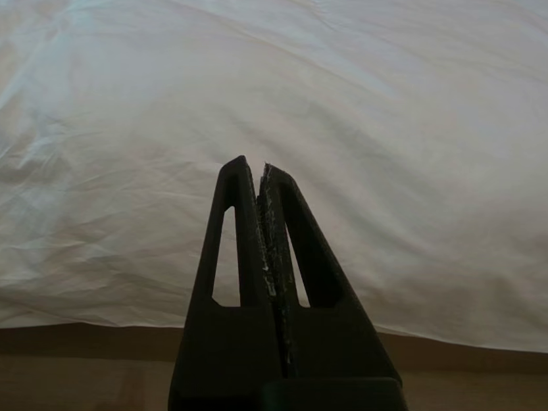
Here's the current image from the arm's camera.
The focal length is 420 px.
Operator: What distance is the spot at pixel [408, 310] from the camera at? Use mm. Reply in plain English.
Robot: Maybe 443 mm.
Operator: How do the spot at pixel [166, 22] and the spot at pixel [199, 131] compare, which is closer to the camera? Reply in plain English.
Robot: The spot at pixel [199, 131] is nearer the lens.
Operator: Compute the depth of the spot at pixel [435, 258] in camera coordinates. Use mm. Reply in plain English.
Robot: The depth is 405 mm.
Operator: Can you measure the spot at pixel [408, 310] to the spot at pixel [468, 127]? Use mm. Reply in plain English.
Robot: About 185 mm apart.
Operator: Report the depth value at the spot at pixel [468, 127]. Use mm. Reply in plain English.
Robot: 410 mm, roughly.
Operator: What's the z-distance of the spot at pixel [323, 139] from the camera? Use mm. Reply in plain English.
Robot: 390 mm, roughly.
